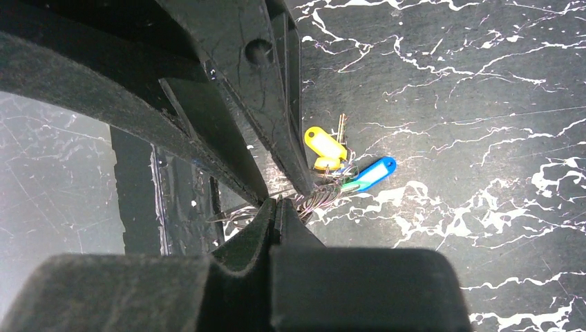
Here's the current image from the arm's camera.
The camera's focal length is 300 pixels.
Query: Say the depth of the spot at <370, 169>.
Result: 29.2 centimeters
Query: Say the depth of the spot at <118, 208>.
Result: 35.3 centimeters
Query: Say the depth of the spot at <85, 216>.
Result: 36.2 centimeters
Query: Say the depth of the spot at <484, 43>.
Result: 27.7 centimeters
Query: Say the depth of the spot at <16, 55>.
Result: 6.2 centimeters
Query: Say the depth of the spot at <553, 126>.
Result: 27.0 centimeters
